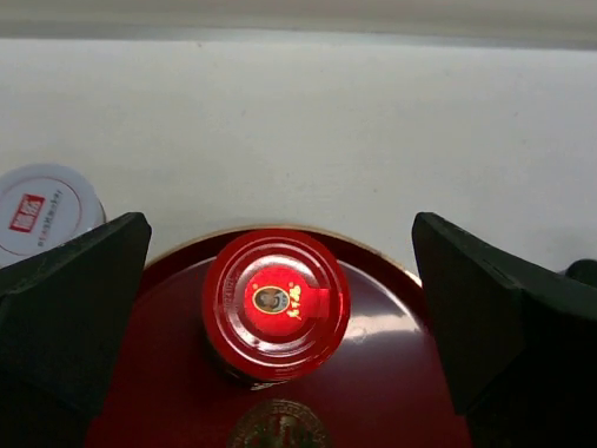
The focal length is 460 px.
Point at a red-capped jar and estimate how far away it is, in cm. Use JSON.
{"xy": [276, 304], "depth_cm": 20.1}
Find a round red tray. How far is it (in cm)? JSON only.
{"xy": [378, 395], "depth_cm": 32.0}
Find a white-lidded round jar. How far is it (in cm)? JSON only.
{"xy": [38, 206], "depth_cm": 24.4}
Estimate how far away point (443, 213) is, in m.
0.399
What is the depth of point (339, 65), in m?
0.452
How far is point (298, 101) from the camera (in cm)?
42.3
